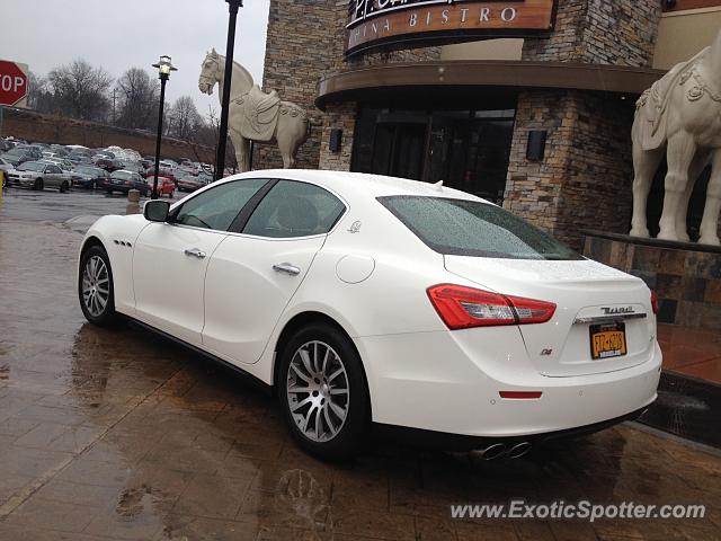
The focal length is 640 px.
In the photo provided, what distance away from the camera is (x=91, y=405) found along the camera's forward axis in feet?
12.7

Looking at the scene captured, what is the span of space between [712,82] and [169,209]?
7.13 m

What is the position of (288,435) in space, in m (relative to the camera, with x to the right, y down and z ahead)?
(-0.42, 0.98, 3.77)

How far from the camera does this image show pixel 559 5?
37.1ft

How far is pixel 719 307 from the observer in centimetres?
844

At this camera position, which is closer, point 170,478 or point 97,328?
point 170,478

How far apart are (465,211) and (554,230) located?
25.3 feet

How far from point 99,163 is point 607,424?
55180mm

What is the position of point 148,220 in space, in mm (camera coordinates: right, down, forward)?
(-1634, -386, 4902)

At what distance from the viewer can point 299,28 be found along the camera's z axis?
1961 centimetres

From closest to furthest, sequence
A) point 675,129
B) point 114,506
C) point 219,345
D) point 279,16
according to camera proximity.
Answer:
point 114,506 → point 219,345 → point 675,129 → point 279,16

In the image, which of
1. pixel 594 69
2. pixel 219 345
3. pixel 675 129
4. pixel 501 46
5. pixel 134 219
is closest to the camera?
pixel 219 345

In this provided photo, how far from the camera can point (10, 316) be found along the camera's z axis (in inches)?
226

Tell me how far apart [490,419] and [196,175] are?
56994 millimetres

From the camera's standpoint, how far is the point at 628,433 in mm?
4445

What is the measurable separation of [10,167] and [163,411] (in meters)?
31.4

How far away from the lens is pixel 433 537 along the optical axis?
2.82m

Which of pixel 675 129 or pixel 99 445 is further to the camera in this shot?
pixel 675 129

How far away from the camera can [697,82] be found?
27.2 ft

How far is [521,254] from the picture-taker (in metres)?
3.51

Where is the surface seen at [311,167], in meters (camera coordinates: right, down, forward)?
(-1.52, -3.19, 19.73)

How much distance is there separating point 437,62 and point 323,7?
29.8 ft

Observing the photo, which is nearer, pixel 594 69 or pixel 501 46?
pixel 594 69
